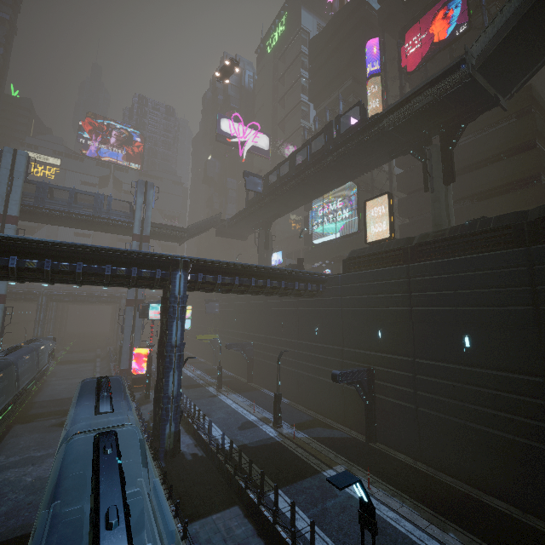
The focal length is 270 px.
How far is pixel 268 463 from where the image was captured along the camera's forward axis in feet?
51.9

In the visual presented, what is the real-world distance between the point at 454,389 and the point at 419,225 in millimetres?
18581

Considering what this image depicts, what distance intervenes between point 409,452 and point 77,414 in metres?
19.7

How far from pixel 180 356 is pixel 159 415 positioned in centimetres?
411

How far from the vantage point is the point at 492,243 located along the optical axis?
14500 mm

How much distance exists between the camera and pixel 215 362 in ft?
144

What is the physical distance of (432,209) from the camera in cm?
1984

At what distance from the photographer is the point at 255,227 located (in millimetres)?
45031

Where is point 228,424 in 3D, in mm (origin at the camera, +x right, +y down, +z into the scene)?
(-3415, 11836, 21219)

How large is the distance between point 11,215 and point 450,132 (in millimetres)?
44435

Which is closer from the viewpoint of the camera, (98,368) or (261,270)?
(261,270)

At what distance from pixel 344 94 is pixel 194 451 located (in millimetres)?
48218

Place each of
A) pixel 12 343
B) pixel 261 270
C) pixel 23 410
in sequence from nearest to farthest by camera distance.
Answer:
pixel 261 270, pixel 23 410, pixel 12 343

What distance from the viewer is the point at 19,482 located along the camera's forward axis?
1547 cm

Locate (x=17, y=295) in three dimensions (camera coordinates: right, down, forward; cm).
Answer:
(-4767, 422, 5094)

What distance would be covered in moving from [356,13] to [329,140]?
3033cm

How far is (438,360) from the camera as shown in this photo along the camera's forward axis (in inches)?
635

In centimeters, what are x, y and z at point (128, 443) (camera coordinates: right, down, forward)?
(-487, 576, 920)

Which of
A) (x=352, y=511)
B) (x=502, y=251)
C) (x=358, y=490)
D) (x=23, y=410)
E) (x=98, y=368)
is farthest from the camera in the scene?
(x=98, y=368)

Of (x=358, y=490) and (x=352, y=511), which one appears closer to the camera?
(x=358, y=490)

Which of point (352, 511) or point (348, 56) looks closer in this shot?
point (352, 511)

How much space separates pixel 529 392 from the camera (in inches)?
488

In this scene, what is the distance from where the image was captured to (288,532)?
10.3m
